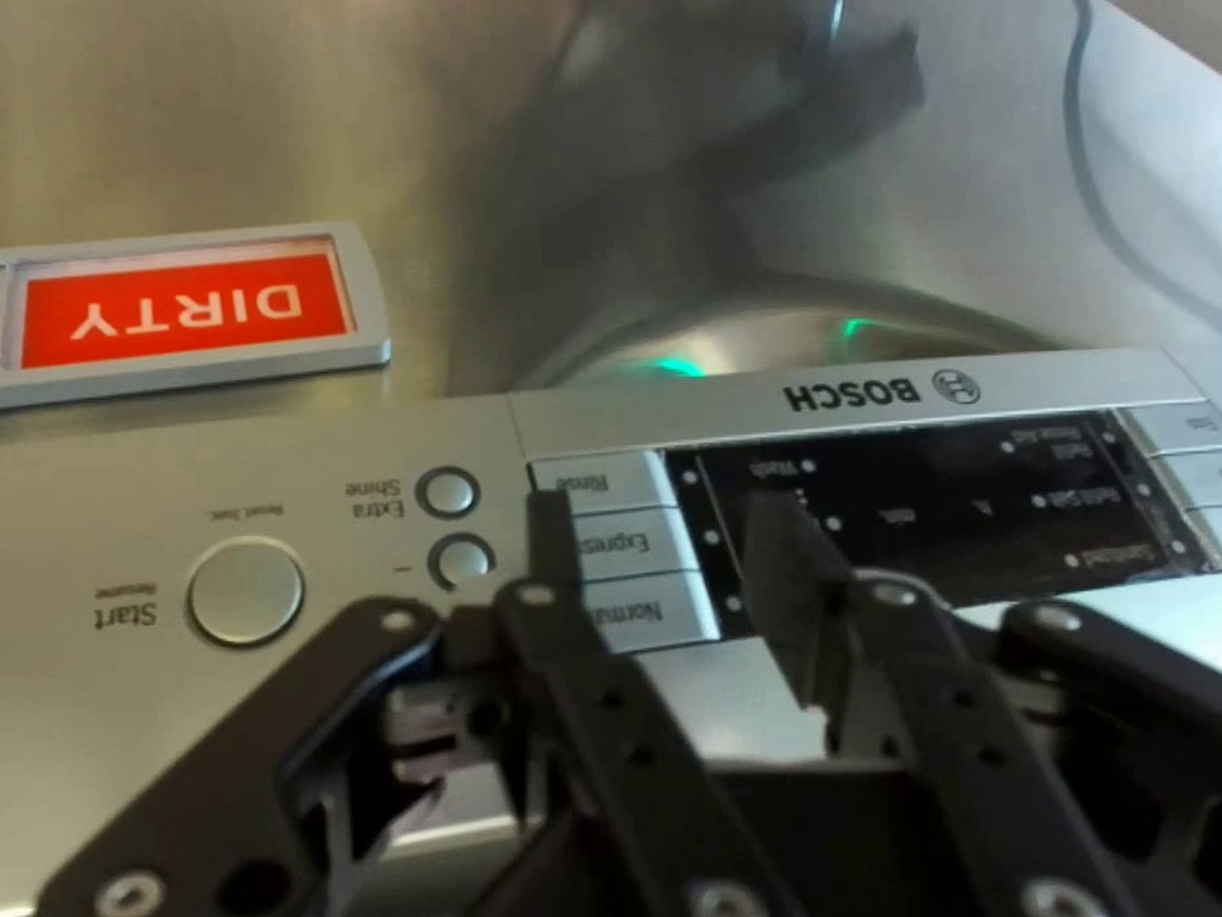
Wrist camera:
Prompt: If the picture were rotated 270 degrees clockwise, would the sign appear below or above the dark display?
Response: below

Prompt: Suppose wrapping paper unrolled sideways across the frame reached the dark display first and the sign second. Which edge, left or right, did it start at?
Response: right

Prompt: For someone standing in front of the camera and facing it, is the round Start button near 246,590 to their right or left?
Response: right

